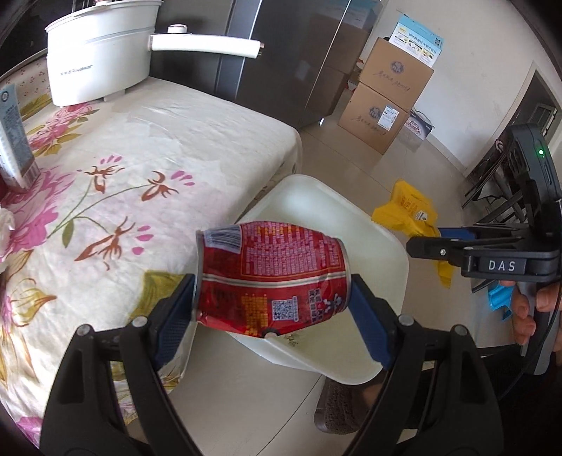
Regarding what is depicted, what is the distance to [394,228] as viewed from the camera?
6.64 inches

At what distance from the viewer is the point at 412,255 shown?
0.524 ft

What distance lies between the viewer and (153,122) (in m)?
0.224

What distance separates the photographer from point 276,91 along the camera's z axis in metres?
0.512

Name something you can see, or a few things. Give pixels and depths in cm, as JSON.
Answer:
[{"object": "long handle", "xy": [205, 45], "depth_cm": 26.5}, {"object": "white bin", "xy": [386, 245], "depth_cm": 29.5}, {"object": "floral cloth", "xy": [140, 157], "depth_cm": 18.3}, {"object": "dented red drink can", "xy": [272, 276], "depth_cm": 10.1}]

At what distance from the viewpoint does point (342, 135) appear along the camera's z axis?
1.040 meters

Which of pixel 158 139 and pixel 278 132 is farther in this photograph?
pixel 278 132

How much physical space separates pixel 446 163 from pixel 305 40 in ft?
7.322

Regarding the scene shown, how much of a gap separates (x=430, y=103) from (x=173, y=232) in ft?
8.788

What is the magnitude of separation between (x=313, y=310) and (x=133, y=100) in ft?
1.228

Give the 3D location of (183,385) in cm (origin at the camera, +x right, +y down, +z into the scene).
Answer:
(-16.5, 31.0, 29.3)

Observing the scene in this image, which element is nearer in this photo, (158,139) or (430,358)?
(430,358)

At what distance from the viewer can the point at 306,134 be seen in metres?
0.913

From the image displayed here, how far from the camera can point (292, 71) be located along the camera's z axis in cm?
49.6

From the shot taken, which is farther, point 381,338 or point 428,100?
point 428,100

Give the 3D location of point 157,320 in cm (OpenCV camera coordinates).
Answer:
(-4.5, 3.9, 7.0)

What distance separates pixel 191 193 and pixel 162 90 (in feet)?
0.863

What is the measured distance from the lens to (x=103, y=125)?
7.94 inches
